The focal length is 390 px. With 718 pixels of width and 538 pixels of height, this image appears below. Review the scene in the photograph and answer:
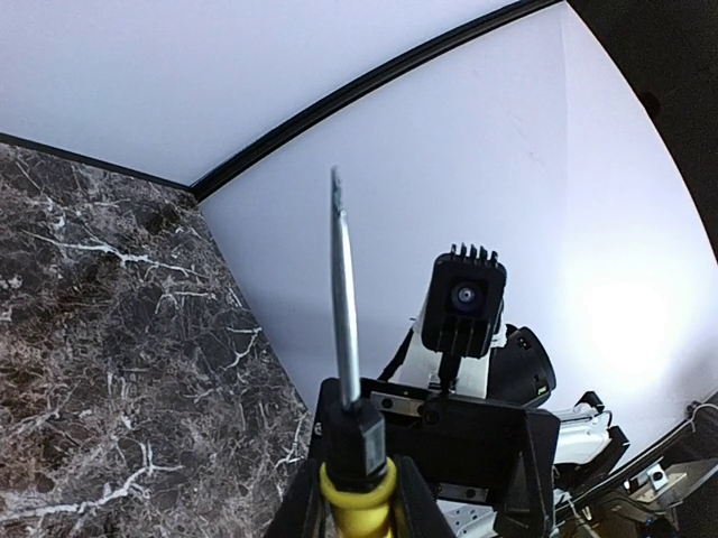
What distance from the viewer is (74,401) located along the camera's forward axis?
0.842ft

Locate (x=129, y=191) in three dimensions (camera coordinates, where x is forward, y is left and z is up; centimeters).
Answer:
(49.5, 32.4, 11.7)

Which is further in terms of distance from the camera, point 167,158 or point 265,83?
point 167,158

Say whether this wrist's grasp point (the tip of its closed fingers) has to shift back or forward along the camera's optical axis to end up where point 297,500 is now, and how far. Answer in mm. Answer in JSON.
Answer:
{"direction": "back", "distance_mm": 22}

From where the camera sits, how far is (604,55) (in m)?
0.639

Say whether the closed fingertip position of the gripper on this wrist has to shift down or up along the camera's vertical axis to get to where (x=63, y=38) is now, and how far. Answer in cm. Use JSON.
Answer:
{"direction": "up", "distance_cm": 29.0}

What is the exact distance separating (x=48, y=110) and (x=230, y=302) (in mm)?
415

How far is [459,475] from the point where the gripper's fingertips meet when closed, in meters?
0.117

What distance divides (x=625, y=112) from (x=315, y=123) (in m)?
0.675

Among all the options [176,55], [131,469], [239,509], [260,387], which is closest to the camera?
[131,469]

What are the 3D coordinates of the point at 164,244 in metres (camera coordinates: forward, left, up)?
(0.525, 0.275, 0.038)

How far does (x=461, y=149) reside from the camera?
2.302 ft

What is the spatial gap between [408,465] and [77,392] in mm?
314

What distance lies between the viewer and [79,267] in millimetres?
339

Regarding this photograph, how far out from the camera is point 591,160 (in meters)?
0.655

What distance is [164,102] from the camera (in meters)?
0.469

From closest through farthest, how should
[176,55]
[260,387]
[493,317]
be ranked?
[493,317] < [176,55] < [260,387]

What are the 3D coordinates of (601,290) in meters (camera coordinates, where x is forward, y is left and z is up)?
(0.656, -0.503, -0.041)

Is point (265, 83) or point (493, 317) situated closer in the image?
point (493, 317)

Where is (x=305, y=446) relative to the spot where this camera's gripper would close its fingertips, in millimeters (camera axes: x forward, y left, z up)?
(494, 75, -236)

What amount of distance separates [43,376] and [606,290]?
87.3 centimetres

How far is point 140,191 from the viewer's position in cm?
52.6

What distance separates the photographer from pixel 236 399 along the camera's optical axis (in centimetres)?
49.0

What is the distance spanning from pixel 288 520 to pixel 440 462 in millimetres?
142

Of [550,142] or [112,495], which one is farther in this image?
[550,142]

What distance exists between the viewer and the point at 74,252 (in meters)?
0.341

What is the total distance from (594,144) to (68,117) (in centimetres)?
90.1
